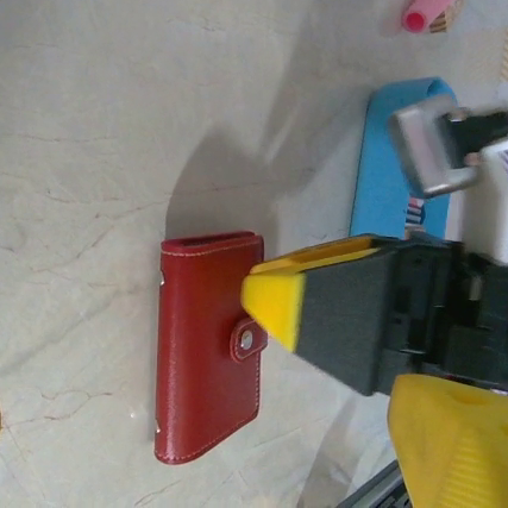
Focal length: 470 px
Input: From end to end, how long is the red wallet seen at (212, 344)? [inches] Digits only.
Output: 4.2
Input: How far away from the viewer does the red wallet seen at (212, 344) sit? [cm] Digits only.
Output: 22.7
